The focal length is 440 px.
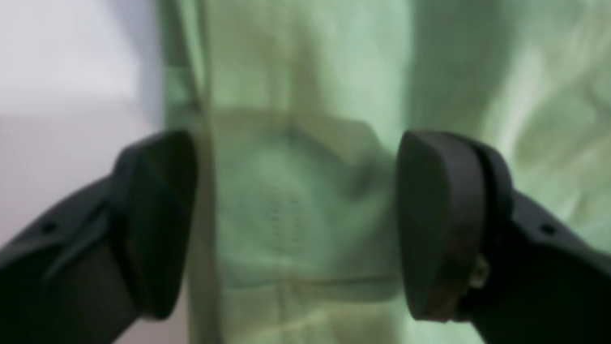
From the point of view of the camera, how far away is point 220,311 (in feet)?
0.386

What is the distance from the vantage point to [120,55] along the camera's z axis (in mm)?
110

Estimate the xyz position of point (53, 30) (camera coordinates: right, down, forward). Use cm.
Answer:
(-6.0, -3.3, 10.5)

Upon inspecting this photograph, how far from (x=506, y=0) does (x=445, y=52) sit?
0.022 meters

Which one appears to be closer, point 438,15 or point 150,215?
point 150,215

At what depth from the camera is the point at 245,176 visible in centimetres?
11.0

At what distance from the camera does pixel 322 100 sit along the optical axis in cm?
11.3

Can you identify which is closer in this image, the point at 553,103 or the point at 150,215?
the point at 150,215

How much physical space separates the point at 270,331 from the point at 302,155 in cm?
4.8

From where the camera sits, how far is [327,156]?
116 mm

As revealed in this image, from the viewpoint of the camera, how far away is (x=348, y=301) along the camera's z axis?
0.397ft

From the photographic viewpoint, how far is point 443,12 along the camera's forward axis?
12.2cm

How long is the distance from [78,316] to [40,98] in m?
0.059

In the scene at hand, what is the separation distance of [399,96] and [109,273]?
8.4 centimetres

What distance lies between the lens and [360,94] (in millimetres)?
116

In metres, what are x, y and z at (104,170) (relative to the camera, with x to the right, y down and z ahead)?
(-0.051, 0.000, 0.112)

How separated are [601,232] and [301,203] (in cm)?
10.3

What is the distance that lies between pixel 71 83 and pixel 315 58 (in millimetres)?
60

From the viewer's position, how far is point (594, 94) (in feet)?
0.447

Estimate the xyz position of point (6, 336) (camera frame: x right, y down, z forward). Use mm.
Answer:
(-42, 23, 60)
